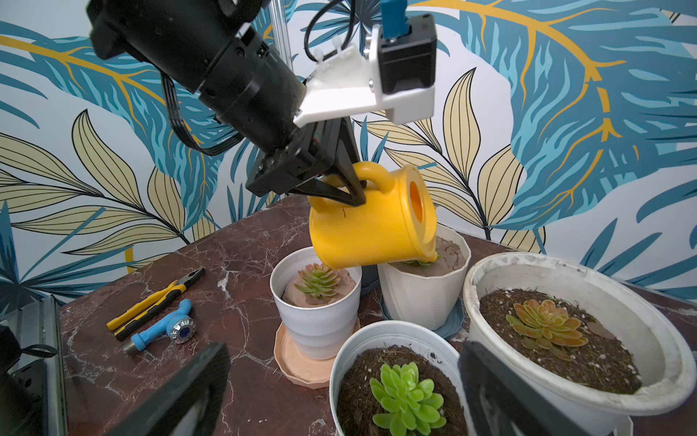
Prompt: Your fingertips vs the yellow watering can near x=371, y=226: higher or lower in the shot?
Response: lower

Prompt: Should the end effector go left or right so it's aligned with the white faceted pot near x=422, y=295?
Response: right

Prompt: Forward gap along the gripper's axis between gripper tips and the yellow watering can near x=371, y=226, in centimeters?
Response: 14.8 centimeters

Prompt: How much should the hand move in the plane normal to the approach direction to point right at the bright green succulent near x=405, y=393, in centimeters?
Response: right by 5.3 centimeters, down by 13.3 centimeters

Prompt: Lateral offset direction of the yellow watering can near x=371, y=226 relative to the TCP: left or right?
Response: right

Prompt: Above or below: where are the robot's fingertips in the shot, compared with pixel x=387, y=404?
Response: above

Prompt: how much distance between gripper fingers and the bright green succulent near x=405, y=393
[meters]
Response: 0.156 meters

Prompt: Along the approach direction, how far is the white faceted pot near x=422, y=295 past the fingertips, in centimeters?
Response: 18.7 centimeters

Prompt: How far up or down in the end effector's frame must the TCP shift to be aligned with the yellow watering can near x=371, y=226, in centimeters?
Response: down by 3.0 centimeters

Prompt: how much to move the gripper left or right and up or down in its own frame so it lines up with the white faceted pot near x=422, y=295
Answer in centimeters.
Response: right by 10.5 centimeters, down by 14.9 centimeters

